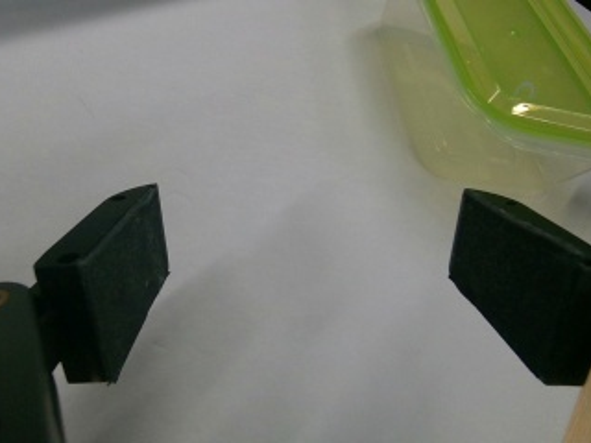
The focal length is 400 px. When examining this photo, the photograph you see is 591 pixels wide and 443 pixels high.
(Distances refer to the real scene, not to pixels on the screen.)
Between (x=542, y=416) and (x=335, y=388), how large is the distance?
0.085 m

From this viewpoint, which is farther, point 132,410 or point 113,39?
point 113,39

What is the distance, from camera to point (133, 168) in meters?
0.149

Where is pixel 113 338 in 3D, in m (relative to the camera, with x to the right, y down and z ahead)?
(-0.035, 0.023, 0.076)

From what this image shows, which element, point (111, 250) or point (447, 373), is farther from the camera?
point (447, 373)

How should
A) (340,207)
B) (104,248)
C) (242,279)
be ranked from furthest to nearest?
(340,207)
(242,279)
(104,248)

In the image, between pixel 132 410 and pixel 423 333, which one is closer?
pixel 132 410

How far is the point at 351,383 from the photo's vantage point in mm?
134

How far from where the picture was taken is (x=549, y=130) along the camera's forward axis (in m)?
0.166

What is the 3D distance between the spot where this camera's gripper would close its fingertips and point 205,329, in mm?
53

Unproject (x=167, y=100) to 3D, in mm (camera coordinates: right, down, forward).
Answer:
(-56, -53, 172)

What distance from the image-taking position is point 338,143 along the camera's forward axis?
0.638 feet

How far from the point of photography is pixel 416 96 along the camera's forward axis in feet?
0.777

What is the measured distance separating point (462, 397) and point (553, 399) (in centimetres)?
4.3

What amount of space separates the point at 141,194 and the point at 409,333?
0.110 metres

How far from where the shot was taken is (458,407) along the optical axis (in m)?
0.143

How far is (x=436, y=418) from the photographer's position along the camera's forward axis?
13.8cm

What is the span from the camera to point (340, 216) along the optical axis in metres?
0.171

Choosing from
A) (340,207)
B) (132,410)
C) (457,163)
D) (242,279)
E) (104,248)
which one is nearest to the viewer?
(104,248)

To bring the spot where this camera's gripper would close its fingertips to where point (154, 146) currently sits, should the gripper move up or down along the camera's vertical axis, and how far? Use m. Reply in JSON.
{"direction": "up", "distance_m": 0.025}

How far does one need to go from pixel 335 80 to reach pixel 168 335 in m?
0.161

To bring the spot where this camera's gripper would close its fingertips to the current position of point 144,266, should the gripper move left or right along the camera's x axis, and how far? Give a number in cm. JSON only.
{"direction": "left", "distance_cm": 3.6}

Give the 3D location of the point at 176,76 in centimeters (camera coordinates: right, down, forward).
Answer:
(-5.5, -6.6, 18.2)

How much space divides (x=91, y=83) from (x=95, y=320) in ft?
0.425

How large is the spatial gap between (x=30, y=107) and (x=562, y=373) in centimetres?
18.1

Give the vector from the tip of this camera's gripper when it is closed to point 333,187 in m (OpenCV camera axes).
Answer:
(0.015, -0.011, 0.070)

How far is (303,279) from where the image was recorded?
149 millimetres
